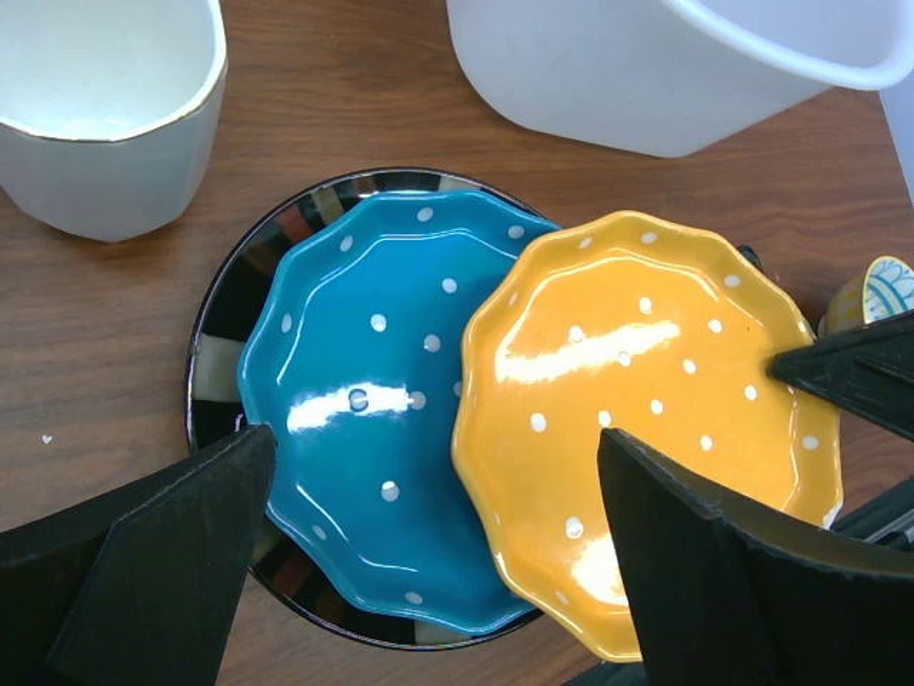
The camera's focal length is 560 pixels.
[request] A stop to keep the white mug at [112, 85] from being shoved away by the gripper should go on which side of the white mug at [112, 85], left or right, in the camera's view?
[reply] left
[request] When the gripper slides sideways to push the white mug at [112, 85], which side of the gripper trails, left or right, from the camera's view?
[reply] right
